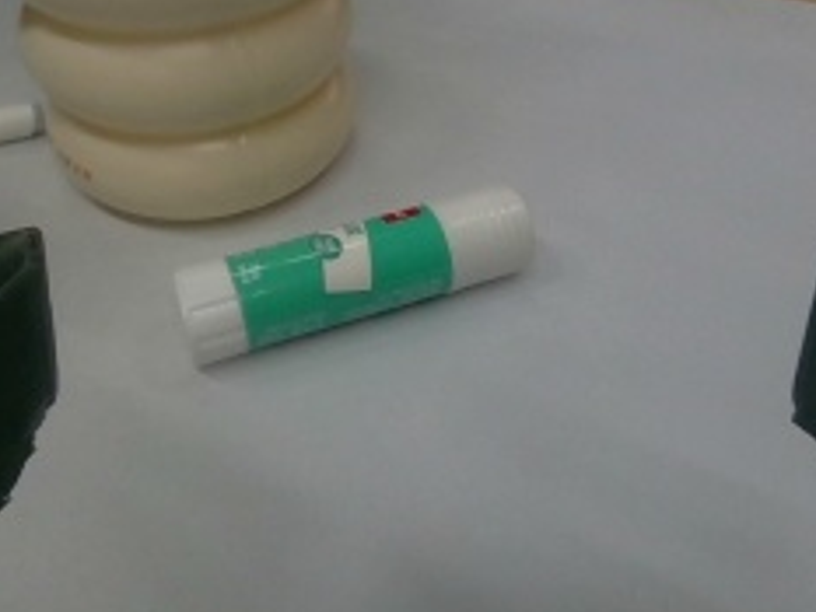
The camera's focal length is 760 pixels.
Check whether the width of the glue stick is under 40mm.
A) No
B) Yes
B) Yes
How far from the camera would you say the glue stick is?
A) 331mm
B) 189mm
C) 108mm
B) 189mm
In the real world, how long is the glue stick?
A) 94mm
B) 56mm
A) 94mm
